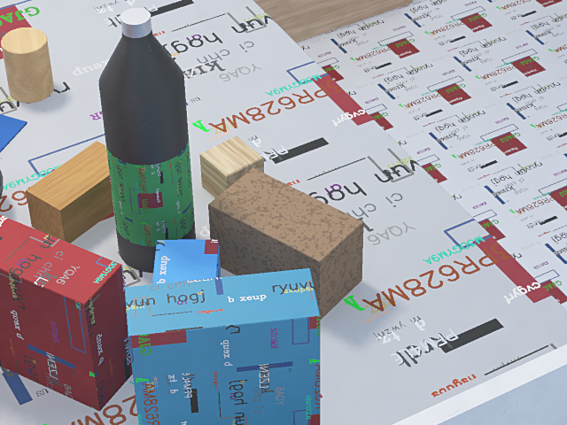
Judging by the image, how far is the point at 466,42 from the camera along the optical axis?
3.081 metres

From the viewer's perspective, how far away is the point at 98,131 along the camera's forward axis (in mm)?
1840

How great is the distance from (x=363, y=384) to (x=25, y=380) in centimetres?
34.8

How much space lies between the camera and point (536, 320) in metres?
1.584

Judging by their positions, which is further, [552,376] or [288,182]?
[288,182]

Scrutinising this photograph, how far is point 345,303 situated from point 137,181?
0.855ft

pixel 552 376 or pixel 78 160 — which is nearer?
pixel 552 376

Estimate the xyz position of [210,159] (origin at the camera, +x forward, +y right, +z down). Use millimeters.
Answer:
(1711, -84, -61)

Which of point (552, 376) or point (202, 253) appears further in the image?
point (202, 253)

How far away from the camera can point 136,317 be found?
4.261 feet

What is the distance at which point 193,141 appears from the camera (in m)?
1.822

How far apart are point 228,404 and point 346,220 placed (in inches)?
11.88

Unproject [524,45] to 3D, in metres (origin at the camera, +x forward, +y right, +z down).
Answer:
(3.071, 0.499, -0.345)

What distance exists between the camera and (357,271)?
1614 millimetres

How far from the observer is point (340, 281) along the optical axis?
1.590 metres

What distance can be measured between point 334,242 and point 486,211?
1177mm

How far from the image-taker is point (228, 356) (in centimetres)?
131.4

